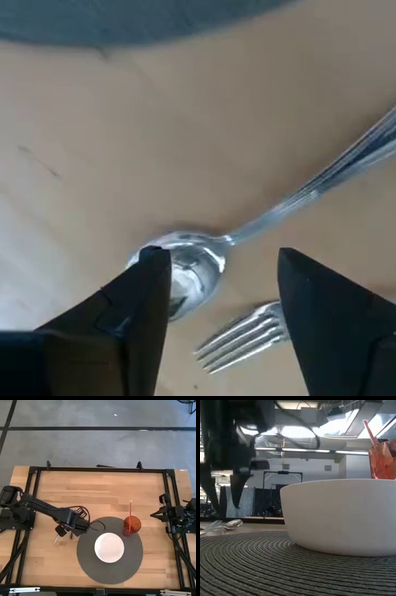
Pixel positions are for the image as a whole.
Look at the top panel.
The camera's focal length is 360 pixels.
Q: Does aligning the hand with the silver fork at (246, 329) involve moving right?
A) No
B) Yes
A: B) Yes
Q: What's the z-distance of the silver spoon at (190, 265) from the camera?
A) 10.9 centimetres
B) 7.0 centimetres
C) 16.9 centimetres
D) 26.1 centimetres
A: C) 16.9 centimetres
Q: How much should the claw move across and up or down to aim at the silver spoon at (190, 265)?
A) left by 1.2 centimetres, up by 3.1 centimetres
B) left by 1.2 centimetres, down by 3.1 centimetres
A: B) left by 1.2 centimetres, down by 3.1 centimetres
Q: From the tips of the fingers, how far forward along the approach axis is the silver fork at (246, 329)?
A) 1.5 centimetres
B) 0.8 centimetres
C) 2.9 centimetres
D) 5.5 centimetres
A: D) 5.5 centimetres
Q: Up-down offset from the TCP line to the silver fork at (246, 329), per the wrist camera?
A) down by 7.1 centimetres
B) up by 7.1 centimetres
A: A) down by 7.1 centimetres
